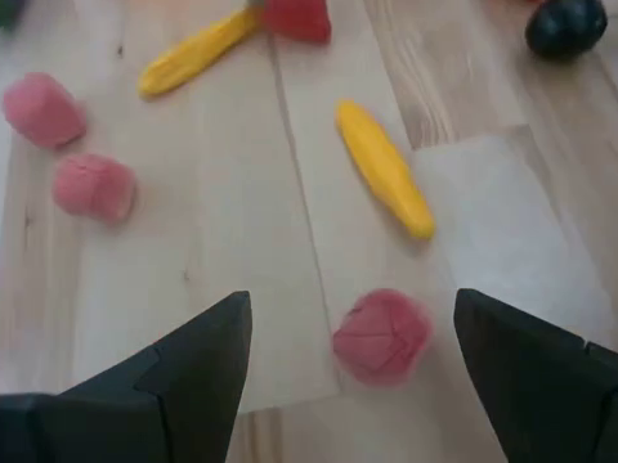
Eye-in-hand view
1. Approaching the pink cube at (43,111) to sweep it over to the yellow pepper at (377,158): come at it from the left or right, in camera terms?
left
2. If you stood facing the lens, would the yellow pepper at (377,158) be on your right compared to the pink cube at (43,111)?
no
3. With y growing downward, would a filter keeping objects whose y is smaller than the y of the pink cube at (43,111) keep the pink ball-shaped toy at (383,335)?
no
4. Which fits the blank to make this true, farther from or closer to: 'the pink cube at (43,111) is ___ the camera than the pink ball-shaped toy'?
farther from
